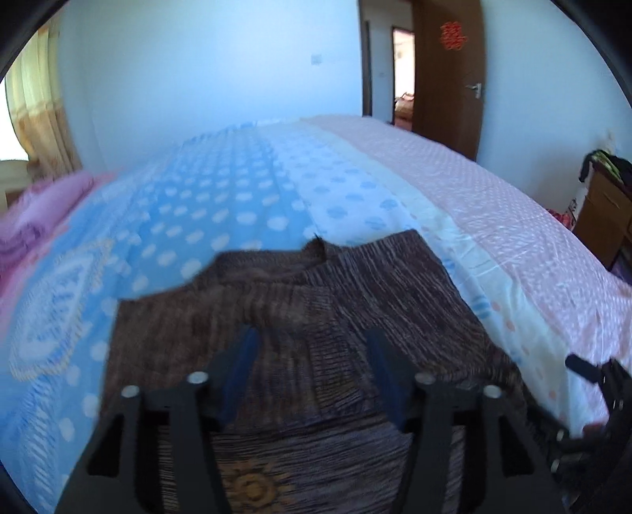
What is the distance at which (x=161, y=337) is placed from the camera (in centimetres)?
20.4

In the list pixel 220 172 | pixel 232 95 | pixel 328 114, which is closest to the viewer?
pixel 220 172

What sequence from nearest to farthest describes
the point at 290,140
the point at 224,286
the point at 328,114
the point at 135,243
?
the point at 224,286
the point at 135,243
the point at 290,140
the point at 328,114

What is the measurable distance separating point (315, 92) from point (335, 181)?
1.88 m

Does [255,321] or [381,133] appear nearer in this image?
[255,321]

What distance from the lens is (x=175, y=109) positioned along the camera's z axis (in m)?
1.46

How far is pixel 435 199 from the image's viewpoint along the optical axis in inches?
14.97

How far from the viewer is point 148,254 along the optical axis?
0.33 metres

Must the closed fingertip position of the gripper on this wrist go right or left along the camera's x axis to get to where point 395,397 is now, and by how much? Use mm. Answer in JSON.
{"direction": "right", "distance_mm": 29}

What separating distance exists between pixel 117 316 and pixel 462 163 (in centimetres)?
83.6

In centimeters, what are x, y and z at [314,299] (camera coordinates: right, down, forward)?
(0.5, 2.7, 21.7)

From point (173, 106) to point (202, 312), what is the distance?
6.915 feet

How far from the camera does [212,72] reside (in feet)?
4.45

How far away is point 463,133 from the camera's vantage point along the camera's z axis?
168.9cm

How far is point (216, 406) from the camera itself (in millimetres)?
63

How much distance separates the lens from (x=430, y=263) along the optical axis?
240 mm

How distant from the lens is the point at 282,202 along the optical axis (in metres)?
0.38

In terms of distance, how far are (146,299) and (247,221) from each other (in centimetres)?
18.5

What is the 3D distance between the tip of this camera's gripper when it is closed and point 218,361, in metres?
0.06

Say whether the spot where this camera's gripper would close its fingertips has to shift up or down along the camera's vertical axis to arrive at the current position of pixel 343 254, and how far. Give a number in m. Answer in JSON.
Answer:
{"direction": "up", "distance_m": 0.050}

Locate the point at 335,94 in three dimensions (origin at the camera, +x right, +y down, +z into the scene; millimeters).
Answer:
(242, -1574, 1750)

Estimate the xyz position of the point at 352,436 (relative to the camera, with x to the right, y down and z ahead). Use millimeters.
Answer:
(30, 116, 136)

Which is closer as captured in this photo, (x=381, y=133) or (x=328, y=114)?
(x=381, y=133)

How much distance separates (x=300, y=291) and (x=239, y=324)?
0.06 m

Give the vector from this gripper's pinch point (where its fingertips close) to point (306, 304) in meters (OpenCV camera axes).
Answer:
(-0.002, -0.004, 0.084)

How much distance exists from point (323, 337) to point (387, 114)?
14.441 ft

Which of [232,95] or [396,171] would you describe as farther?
[232,95]
